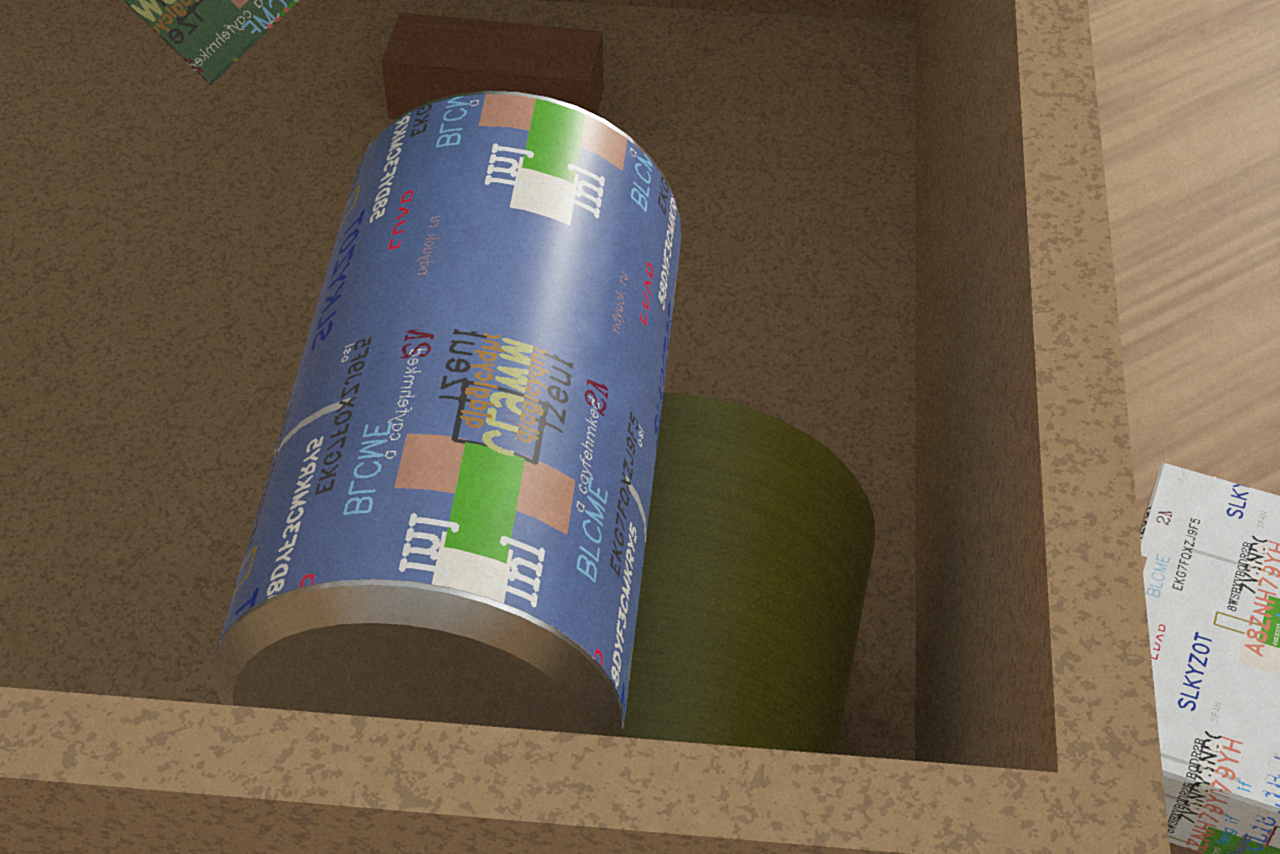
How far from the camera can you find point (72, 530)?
47.1 cm

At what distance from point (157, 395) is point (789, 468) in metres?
0.200

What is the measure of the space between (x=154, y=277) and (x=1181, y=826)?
1.012ft

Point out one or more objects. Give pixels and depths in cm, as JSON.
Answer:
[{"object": "block", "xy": [489, 61], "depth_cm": 55.7}]

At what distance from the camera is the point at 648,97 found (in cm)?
58.1

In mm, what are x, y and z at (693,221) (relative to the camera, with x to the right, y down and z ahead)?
(15, -59, 544)

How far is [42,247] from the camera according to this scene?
0.538 m

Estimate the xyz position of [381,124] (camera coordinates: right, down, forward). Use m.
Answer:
(-0.078, -0.092, 0.573)

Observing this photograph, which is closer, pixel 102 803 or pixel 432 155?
pixel 102 803

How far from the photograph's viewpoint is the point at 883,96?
581mm

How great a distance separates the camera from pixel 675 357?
1.671ft

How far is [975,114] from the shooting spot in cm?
39.4

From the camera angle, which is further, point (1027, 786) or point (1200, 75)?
point (1200, 75)

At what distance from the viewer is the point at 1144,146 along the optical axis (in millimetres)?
569

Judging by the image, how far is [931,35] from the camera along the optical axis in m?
0.533

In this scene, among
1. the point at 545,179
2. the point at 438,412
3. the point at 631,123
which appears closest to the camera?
the point at 438,412

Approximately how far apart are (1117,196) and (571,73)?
6.46 inches

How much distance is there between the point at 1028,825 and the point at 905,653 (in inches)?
8.54
